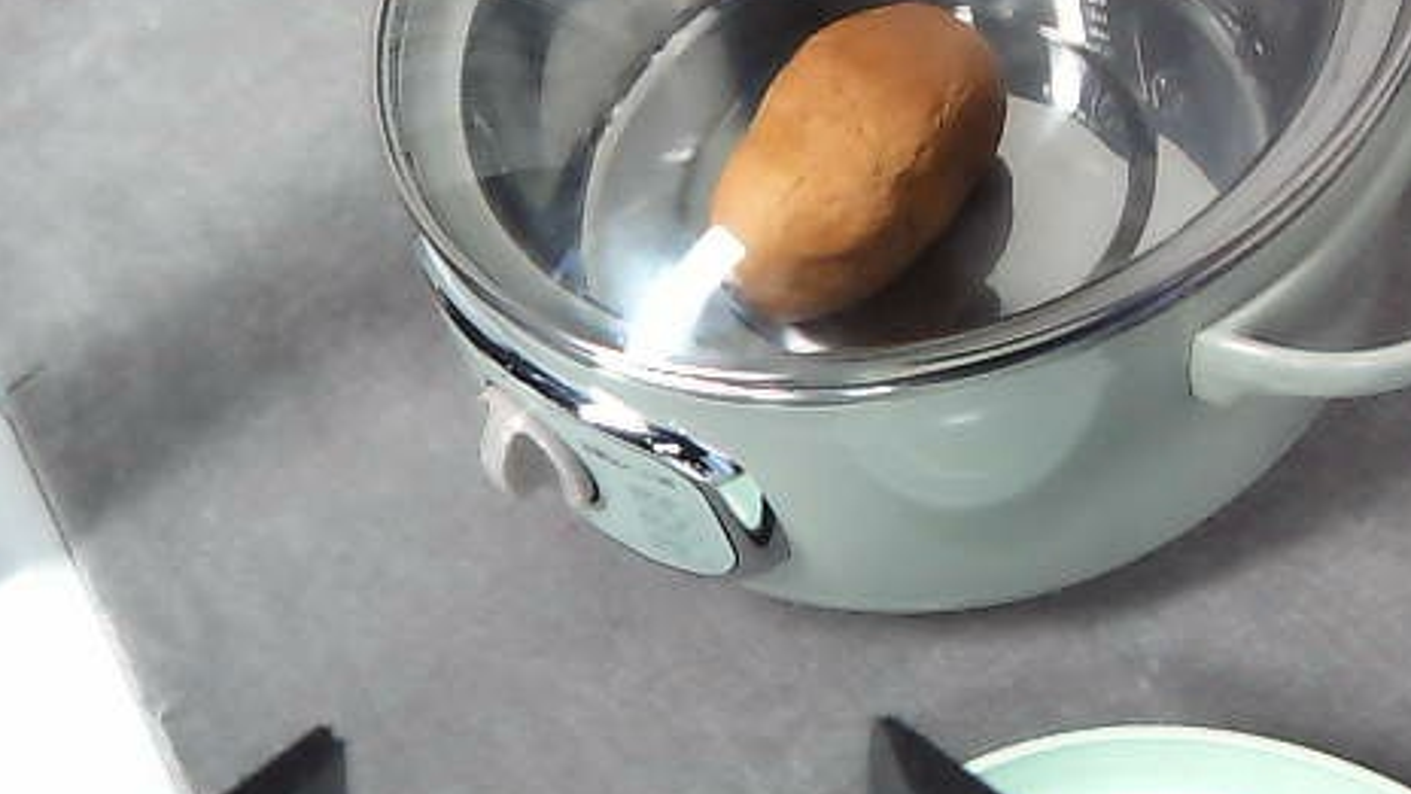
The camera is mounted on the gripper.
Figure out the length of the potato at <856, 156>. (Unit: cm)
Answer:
around 8.9 cm
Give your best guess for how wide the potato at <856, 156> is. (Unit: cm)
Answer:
roughly 5.8 cm
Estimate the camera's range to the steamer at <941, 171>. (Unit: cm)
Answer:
Approximately 34.7 cm.
